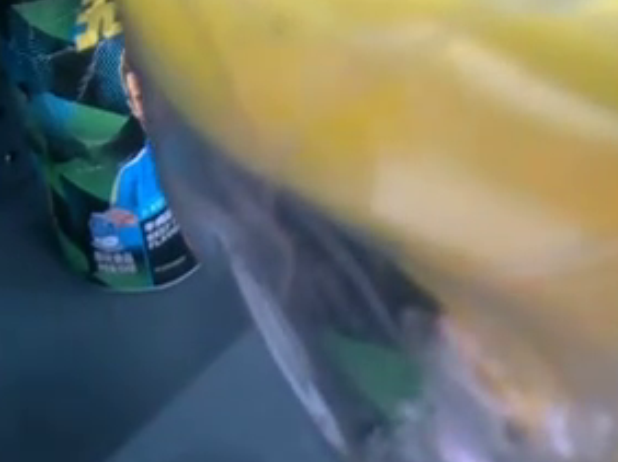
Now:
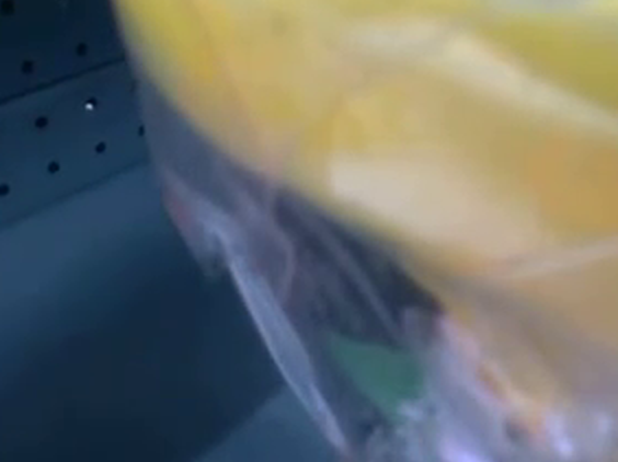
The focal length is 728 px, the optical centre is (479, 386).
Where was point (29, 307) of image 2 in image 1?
out of view
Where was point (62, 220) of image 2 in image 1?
out of view
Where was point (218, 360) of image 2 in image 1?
[69, 413]
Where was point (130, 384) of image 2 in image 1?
out of view
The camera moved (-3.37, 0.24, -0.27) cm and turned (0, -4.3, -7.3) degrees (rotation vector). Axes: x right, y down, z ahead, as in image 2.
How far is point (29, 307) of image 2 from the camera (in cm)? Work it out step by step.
Match in image 1: out of view, so can't triangulate
Depth by eye ≈ 30.2 cm
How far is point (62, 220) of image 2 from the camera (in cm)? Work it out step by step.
Match in image 1: out of view, so can't triangulate
Depth by eye ≈ 33.6 cm
